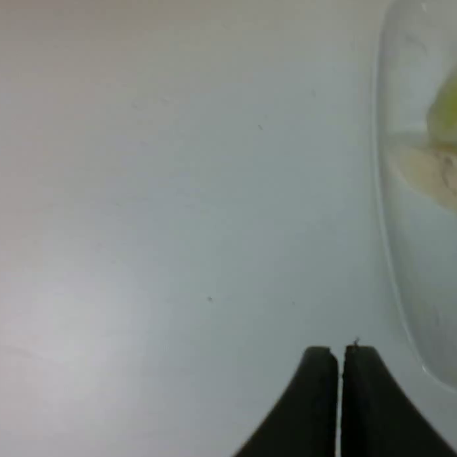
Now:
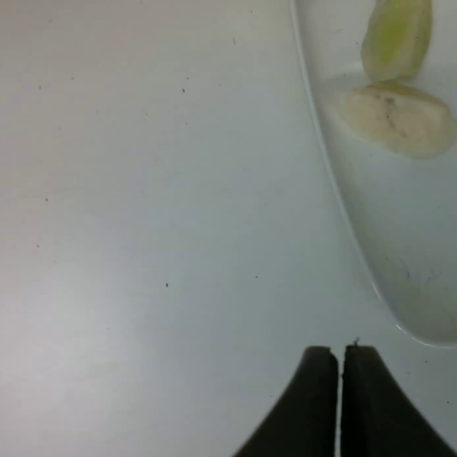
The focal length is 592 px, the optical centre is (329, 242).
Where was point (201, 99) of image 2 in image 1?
[280, 133]
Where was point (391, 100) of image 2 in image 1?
[449, 159]
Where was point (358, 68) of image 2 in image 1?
[422, 128]
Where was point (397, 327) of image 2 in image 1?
[422, 367]
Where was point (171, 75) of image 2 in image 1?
[258, 108]
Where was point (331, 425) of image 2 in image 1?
on the gripper
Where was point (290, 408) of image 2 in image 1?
on the gripper
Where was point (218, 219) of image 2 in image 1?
[276, 241]
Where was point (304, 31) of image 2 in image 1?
[381, 87]
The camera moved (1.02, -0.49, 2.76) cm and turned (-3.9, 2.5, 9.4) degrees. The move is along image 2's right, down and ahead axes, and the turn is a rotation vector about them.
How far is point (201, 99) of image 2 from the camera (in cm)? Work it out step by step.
Same point in image 1: (280, 133)
Lens distortion: small
Without the rotation = (280, 133) rotated by (3.9, -2.5, -9.4) degrees = (232, 102)
Disparity in x = 232 - 201 = 31 px
Pixels from centre = 232 - 329 = -97 px
Depth = (focal length * move right - pixels from centre * move ahead) / disparity = (592 * 1.02 - (-97) * 2.76) / 31 = (603.84 - (-267.72)) / 31 = 871.56 / 31 = 28.1 cm
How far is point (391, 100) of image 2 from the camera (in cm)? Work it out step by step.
Same point in image 1: (449, 159)
Lens distortion: small
Without the rotation = (449, 159) rotated by (3.9, -2.5, -9.4) degrees = (405, 102)
Disparity in x = 405 - 391 = 14 px
Pixels from centre = 405 - 329 = 76 px
Depth = (focal length * move right - pixels from centre * move ahead) / disparity = (592 * 1.02 - 76 * 2.76) / 14 = (603.84 - 209.76) / 14 = 394.08 / 14 = 28.1 cm
